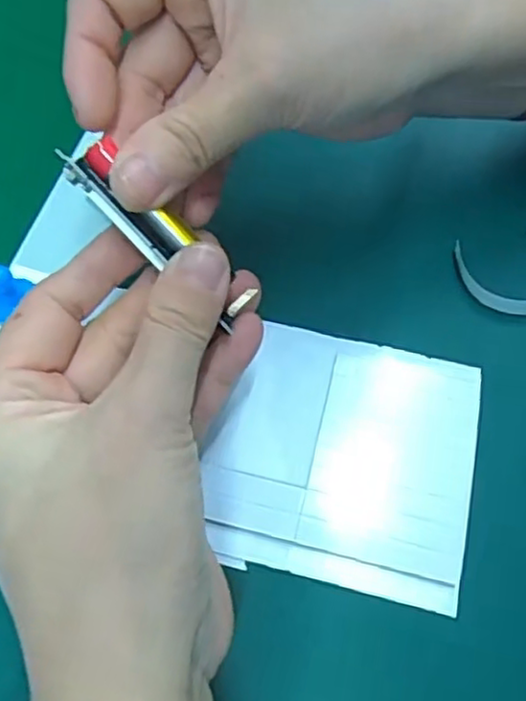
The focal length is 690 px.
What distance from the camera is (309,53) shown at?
176 millimetres

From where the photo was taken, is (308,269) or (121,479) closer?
(121,479)

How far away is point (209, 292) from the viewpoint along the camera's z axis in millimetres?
185

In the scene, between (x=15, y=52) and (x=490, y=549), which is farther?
(x=15, y=52)

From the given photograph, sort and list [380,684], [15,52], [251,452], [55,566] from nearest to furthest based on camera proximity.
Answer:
[55,566], [380,684], [251,452], [15,52]

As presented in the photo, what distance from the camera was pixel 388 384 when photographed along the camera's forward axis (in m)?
0.23

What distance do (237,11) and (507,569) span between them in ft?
0.59

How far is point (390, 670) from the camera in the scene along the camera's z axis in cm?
20.2

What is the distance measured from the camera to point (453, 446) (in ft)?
0.74

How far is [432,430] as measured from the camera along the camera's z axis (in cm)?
22.7

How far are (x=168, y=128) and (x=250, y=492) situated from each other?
4.46 inches

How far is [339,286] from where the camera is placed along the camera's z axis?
25.7 centimetres

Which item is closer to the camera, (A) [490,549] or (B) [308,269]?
(A) [490,549]

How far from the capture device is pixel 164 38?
0.661 ft

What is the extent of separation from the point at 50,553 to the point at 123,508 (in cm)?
1.7

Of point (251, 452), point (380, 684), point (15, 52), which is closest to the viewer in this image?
point (380, 684)

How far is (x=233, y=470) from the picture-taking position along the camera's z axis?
0.22 m

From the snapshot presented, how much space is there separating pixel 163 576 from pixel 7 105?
85.4 cm

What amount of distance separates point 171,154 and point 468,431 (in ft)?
0.42

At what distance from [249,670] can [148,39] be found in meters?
0.19

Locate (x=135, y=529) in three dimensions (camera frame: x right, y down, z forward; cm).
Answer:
(-2.8, 3.8, 15.4)

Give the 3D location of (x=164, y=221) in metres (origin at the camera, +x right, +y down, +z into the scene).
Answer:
(-0.028, -0.036, 0.192)

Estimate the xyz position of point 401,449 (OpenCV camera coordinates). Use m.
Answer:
(0.045, 0.031, 0.226)
